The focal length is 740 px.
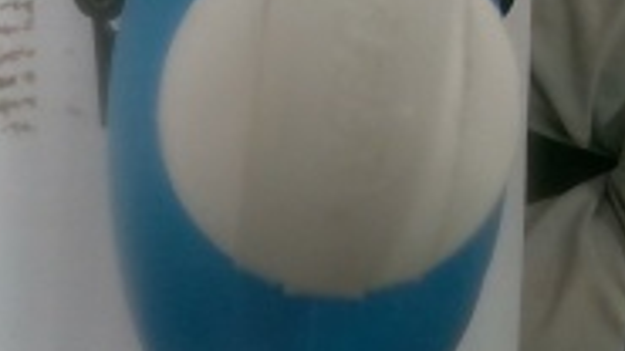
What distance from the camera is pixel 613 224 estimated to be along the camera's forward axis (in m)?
0.50

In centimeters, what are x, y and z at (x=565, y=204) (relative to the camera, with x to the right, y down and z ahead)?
(16.9, 2.1, 51.8)

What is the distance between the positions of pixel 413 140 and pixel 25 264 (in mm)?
306

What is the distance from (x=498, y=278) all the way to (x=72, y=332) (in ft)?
0.65

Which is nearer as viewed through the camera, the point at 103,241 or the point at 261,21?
the point at 261,21

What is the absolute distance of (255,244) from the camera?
0.203 ft

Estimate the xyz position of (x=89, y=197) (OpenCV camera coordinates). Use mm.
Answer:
(-103, 10, 328)

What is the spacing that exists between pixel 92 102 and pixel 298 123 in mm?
289

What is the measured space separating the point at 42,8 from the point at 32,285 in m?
0.13

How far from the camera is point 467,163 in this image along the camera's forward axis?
6.3cm

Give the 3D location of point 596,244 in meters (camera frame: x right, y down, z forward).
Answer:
(0.180, 0.045, 0.492)

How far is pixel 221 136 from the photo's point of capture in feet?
0.20

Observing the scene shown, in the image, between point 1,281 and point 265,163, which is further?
point 1,281

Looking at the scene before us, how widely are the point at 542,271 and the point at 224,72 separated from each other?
1.529 ft

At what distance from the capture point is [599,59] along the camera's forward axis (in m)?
0.49

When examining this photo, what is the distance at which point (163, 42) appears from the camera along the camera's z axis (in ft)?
0.26

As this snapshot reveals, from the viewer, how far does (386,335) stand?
89 millimetres

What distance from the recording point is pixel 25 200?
32.5 centimetres

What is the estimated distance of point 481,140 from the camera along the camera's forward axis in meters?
0.06

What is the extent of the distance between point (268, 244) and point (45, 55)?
29.5 cm
